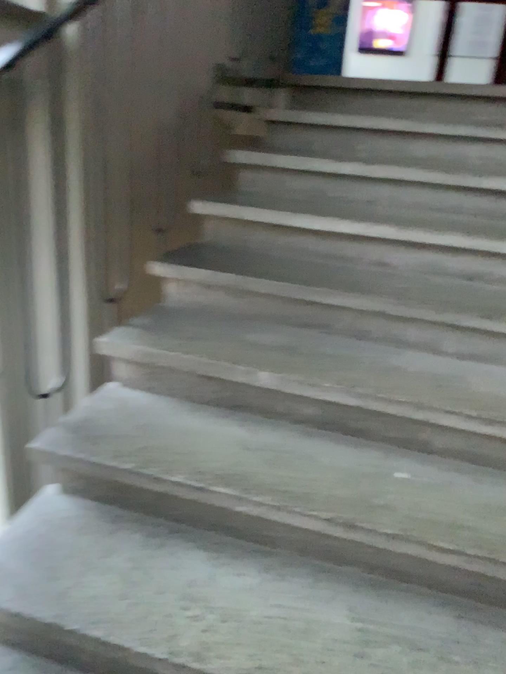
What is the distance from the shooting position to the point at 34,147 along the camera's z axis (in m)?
1.83

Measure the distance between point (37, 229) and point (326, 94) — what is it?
5.08 ft

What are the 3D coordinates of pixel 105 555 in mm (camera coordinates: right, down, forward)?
(-332, 513, 1267)

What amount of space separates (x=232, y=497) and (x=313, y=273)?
85 cm

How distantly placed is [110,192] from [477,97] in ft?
5.44

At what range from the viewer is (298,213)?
2.01 metres

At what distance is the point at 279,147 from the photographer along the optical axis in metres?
2.38

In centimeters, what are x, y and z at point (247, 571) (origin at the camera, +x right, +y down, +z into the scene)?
(-1, 54, 125)

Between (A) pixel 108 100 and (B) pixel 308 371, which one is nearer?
(B) pixel 308 371

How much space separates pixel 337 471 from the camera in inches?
53.7

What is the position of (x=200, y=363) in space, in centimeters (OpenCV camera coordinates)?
(-14, 9, 152)

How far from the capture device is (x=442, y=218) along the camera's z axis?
2.02 m

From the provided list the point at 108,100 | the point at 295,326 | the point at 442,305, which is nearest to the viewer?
the point at 442,305

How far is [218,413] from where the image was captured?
1.58 meters

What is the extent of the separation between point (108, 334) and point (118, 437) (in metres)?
0.39

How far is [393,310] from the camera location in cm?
167

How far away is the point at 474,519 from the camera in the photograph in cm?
123

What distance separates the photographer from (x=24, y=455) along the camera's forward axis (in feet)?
7.02

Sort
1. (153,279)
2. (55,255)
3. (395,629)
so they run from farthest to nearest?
(153,279) > (55,255) > (395,629)

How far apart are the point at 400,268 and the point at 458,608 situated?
3.47 ft

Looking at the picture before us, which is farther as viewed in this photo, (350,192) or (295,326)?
(350,192)

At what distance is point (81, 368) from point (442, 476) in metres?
1.32

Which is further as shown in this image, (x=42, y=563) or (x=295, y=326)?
(x=295, y=326)
